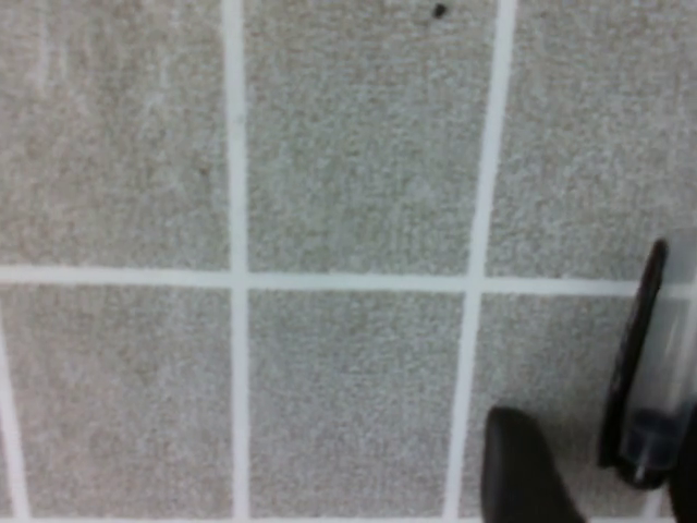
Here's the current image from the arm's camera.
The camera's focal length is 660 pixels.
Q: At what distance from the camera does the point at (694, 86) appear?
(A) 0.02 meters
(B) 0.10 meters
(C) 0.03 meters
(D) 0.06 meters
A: B
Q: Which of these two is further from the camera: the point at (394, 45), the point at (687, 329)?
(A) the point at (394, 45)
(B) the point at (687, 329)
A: B
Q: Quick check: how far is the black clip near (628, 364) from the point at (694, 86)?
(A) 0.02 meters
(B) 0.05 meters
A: B
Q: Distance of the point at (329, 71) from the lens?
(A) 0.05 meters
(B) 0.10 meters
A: B
